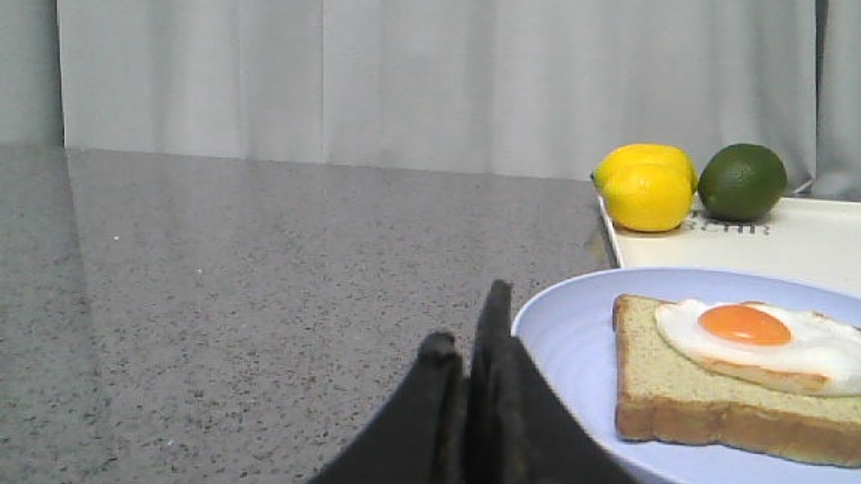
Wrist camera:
Q: Determine whether the yellow lemon @ 647,197 is narrower than 4 inches. Return a boolean.
A: True
Q: Determine whether the lime @ 743,179 is narrower than 5 inches. Return a boolean.
A: True
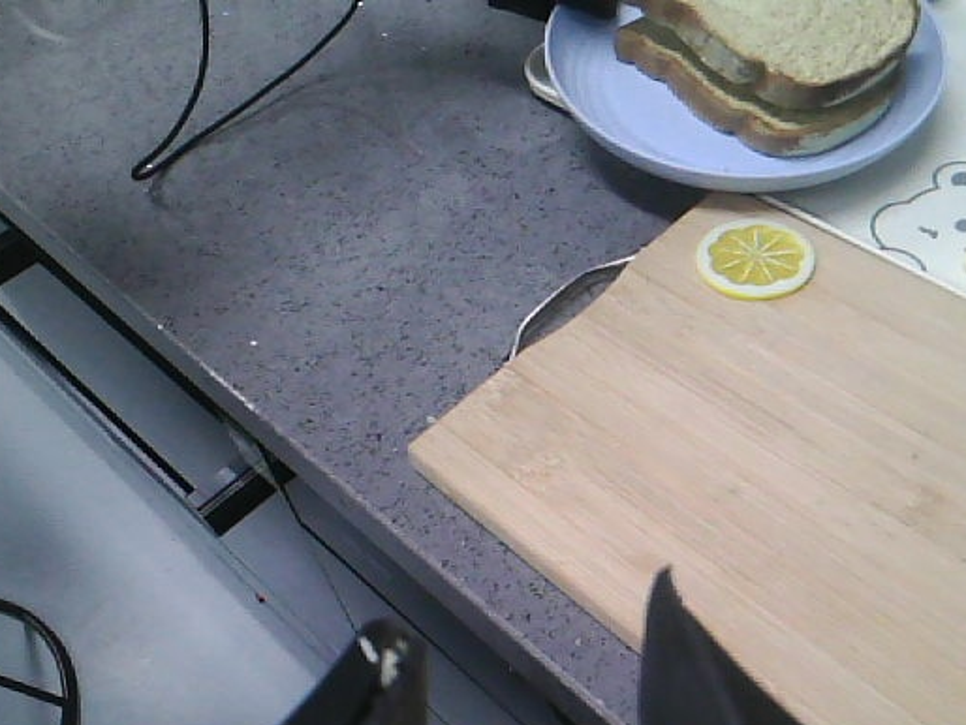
Q: Determine whether the lemon is narrower than 4.8 inches. Return a boolean.
A: True
